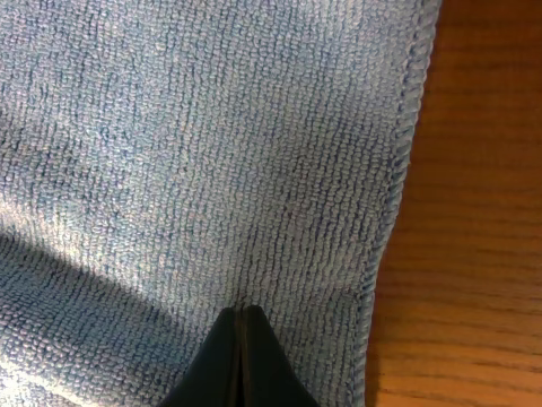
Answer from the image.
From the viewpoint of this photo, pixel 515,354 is 10.0 cm away.
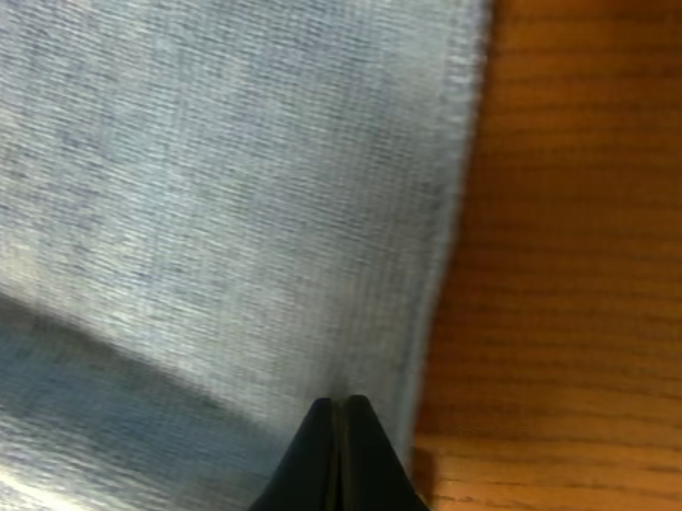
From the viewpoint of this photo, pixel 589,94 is 8.8 cm away.
